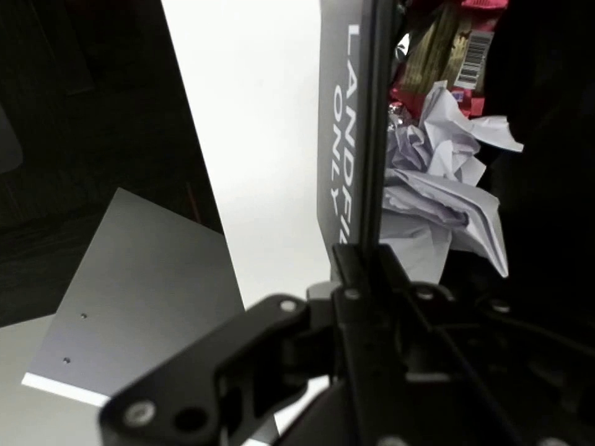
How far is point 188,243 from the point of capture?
3.918 ft

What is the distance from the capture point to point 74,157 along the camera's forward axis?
1.286 metres

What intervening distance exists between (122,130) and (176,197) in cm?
25.9

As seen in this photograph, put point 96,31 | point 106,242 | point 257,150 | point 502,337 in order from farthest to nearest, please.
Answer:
point 96,31 → point 106,242 → point 257,150 → point 502,337

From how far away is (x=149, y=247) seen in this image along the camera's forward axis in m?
1.054

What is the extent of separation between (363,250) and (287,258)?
0.339 meters

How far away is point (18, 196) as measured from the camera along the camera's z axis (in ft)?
4.229

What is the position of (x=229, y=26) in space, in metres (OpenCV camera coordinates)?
(-0.060, -0.175, 0.402)

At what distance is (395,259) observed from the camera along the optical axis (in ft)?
0.512

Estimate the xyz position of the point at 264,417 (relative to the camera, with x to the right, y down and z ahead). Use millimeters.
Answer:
(-8, 49, 114)

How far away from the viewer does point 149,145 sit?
133.4 centimetres

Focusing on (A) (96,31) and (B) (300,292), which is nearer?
(B) (300,292)

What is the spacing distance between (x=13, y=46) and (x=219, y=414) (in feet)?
4.496

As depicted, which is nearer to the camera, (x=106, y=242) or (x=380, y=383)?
(x=380, y=383)

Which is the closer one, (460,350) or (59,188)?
(460,350)

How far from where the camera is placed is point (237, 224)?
0.466 meters

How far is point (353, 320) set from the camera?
0.111 metres

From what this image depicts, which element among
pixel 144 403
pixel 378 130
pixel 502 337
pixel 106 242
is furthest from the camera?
pixel 106 242

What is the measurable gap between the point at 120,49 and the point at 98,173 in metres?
0.359

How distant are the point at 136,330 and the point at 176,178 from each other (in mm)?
749

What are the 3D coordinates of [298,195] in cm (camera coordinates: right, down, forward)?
(0.1, -2.9, 47.4)

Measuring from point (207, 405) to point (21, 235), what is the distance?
1.491 metres

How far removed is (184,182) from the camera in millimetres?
1408
